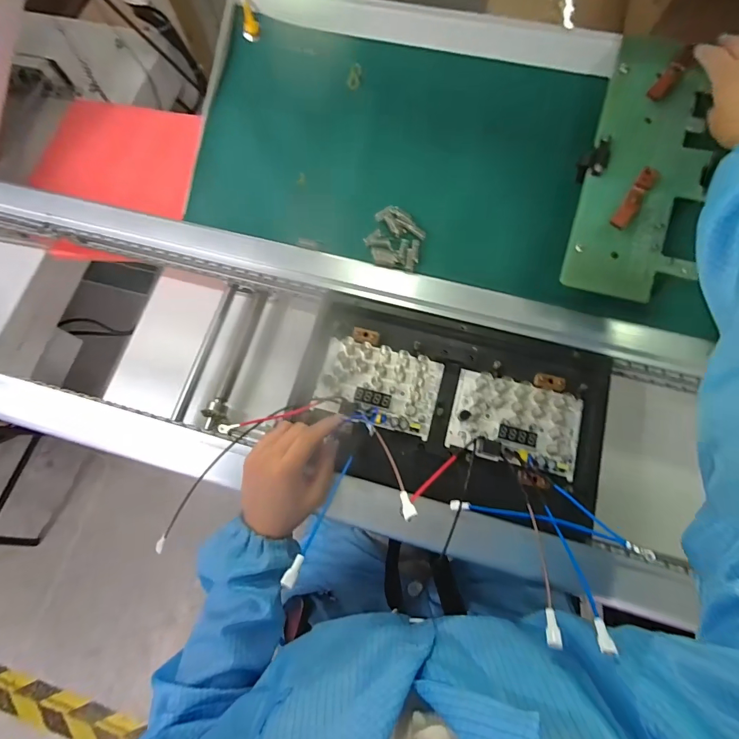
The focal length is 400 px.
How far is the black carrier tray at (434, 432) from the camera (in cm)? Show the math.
Edge pixels: (295, 381), (602, 448)
Real size ≈ 35.1 cm
Size in the image = sqrt((602 - 295)^2 + (448 - 381)^2) = 314 px
Distance = focal length * real size / size in the image = 400 * 35.1 / 314 = 44.7 cm
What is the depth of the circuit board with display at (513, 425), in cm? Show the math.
Edge pixels: (452, 406), (579, 440)
Real size ≈ 14.3 cm
Size in the image = sqrt((579 - 452)^2 + (440 - 406)^2) = 131 px
Distance = focal length * real size / size in the image = 400 * 14.3 / 131 = 43.7 cm
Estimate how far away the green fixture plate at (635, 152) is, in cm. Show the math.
Edge pixels: (670, 41), (621, 298)
Real size ≈ 28.5 cm
Size in the image = sqrt((670 - 621)^2 + (298 - 41)^2) = 262 px
Distance = focal length * real size / size in the image = 400 * 28.5 / 262 = 43.5 cm
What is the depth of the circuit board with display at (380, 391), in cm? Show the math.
Edge pixels: (322, 368), (436, 404)
Real size ≈ 13.5 cm
Size in the image = sqrt((436 - 322)^2 + (404 - 368)^2) = 120 px
Distance = focal length * real size / size in the image = 400 * 13.5 / 120 = 45.0 cm
